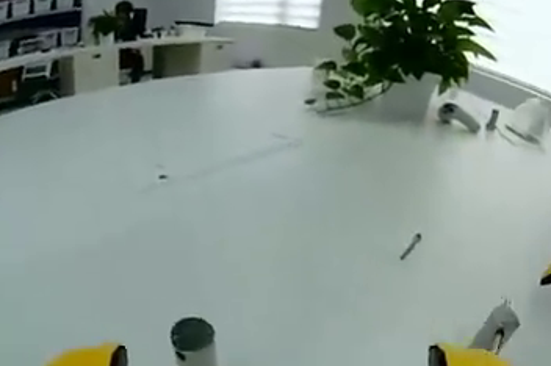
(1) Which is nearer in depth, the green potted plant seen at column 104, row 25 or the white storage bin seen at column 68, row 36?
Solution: the green potted plant
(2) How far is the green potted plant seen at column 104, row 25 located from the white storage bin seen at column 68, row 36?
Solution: 1933 mm
